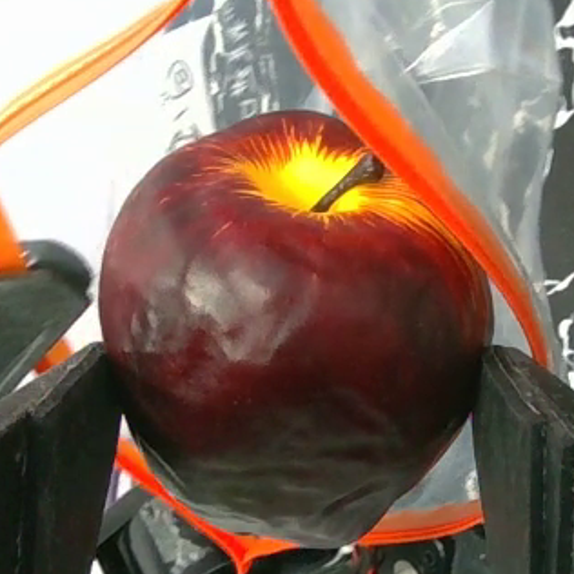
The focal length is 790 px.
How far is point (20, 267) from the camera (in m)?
0.177
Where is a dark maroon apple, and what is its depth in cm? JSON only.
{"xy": [296, 300], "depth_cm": 11.4}
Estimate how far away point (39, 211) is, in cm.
63.3
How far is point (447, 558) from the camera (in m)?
0.421
